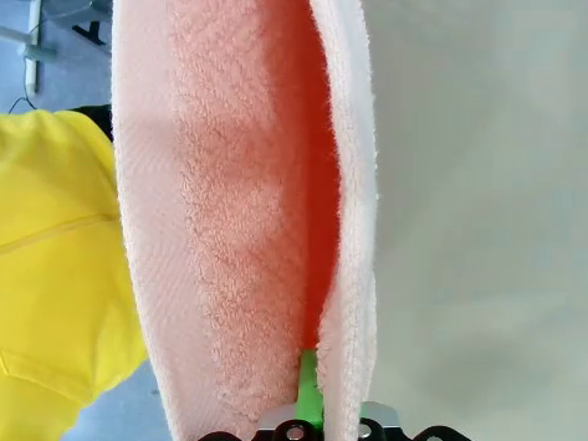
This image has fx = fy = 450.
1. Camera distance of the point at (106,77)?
158.9 centimetres.
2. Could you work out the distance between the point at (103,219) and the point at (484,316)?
44.5 centimetres.
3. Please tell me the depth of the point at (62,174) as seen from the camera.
46.5 centimetres.
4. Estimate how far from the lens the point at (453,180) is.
44.4 centimetres.
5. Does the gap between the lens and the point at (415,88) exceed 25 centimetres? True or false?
True.
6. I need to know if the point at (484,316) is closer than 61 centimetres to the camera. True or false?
True.
